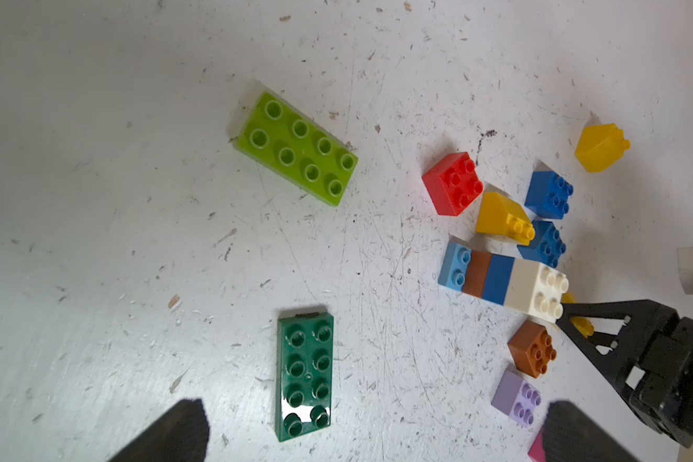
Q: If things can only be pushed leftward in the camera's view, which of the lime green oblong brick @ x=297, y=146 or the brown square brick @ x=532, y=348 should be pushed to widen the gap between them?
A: the lime green oblong brick
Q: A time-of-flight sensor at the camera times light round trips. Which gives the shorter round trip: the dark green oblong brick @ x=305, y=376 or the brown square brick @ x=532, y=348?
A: the dark green oblong brick
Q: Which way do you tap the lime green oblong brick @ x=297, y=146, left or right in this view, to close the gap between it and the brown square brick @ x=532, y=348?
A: right
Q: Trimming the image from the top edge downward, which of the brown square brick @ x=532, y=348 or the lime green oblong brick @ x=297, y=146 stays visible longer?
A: the brown square brick
